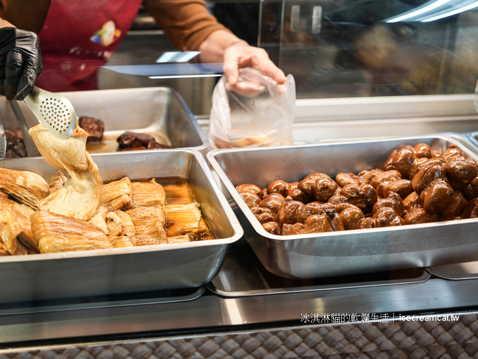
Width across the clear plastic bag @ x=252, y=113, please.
4.8 inches or so.
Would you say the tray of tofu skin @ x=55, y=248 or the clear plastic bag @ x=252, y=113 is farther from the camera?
I'd go with the clear plastic bag.
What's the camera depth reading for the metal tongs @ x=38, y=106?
I'd say 34.0 inches.
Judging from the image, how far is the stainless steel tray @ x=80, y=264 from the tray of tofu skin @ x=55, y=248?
It comes to 1.3 inches.
